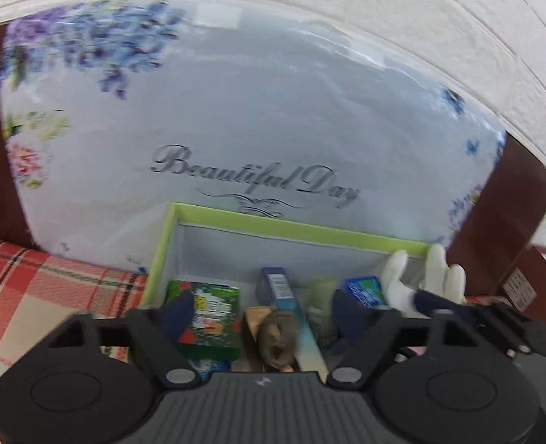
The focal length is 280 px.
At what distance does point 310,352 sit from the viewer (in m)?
0.21

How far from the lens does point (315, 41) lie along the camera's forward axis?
0.17m

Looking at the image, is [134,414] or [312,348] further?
[312,348]

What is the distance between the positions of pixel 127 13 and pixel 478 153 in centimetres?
33.0

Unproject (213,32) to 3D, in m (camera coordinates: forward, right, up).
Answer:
(0.154, -0.038, 0.126)

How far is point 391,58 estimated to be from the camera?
17.6 centimetres

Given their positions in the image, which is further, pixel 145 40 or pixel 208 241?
pixel 208 241

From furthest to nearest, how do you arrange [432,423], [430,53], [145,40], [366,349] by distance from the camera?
[430,53] → [145,40] → [366,349] → [432,423]

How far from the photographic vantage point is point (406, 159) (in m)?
0.22

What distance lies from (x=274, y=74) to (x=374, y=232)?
177 millimetres

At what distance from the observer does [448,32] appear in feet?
0.57

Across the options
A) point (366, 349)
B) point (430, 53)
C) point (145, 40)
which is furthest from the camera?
point (430, 53)

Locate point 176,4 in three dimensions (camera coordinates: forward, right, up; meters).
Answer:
(0.141, -0.064, 0.149)

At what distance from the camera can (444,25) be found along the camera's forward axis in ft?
0.56

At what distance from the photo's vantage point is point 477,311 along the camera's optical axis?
0.512ft

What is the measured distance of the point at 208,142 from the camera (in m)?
0.20

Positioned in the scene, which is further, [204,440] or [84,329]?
[84,329]

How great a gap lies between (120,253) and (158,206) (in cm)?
8.1

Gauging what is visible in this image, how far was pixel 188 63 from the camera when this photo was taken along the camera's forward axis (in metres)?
0.16

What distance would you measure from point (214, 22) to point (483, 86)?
0.857ft

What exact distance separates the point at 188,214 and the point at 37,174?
15.6 centimetres

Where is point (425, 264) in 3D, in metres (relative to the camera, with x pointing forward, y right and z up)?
(0.294, 0.180, -0.049)

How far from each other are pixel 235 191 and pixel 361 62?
5.63 inches
